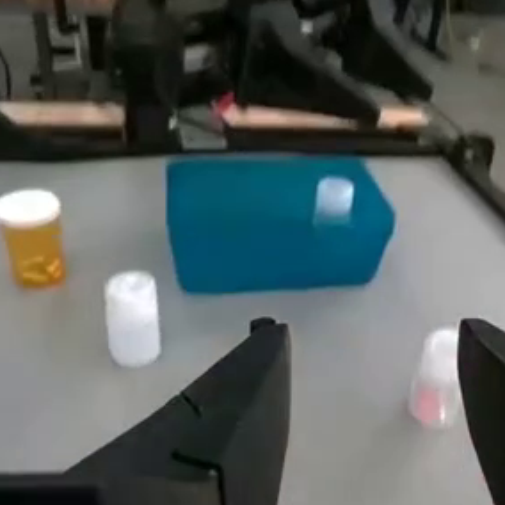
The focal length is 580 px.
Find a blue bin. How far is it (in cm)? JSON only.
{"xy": [251, 244], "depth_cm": 46.8}
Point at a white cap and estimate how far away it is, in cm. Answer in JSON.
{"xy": [25, 208], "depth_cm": 45.9}
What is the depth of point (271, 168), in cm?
55.9
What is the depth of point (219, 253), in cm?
46.7
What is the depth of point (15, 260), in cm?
45.9
